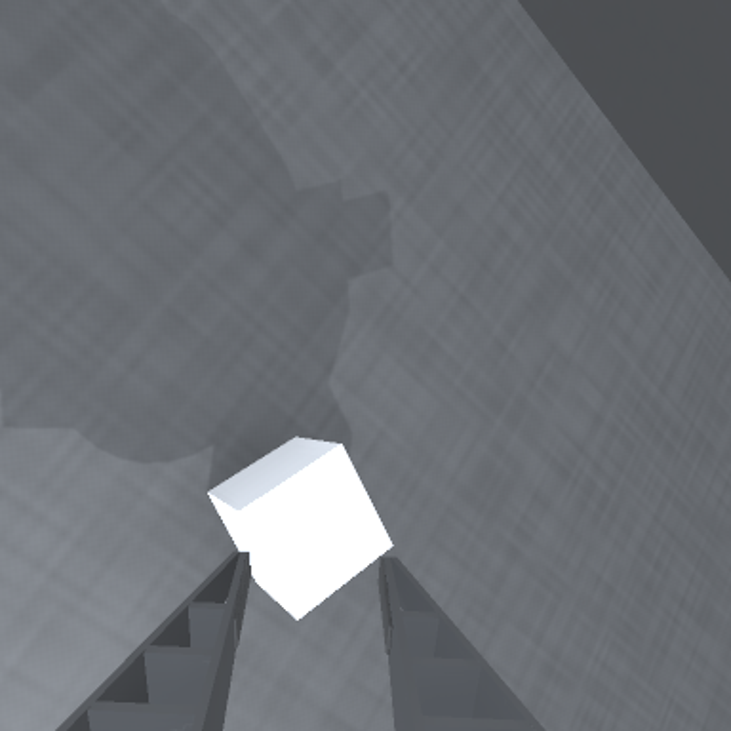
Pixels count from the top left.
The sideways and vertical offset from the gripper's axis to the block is 0.4 cm to the left and 0.1 cm up.
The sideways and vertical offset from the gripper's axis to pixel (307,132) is 0.5 cm to the left and 9.9 cm up.
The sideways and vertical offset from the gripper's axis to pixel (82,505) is 6.5 cm to the left and 0.0 cm up.
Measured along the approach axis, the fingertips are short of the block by 1.5 cm.
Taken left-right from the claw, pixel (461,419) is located 5.3 cm to the right.
